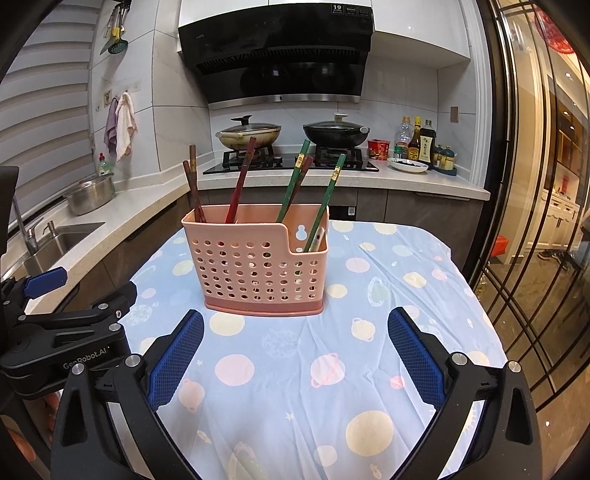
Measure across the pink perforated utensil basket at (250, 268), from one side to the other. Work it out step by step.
Physical size ≈ 16.1 cm
Opposite edges: (255, 204), (255, 315)
Apparent size = 315 - 204 = 111 px
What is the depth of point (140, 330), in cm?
28.0
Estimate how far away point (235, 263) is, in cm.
28.5
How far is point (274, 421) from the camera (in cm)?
18.9
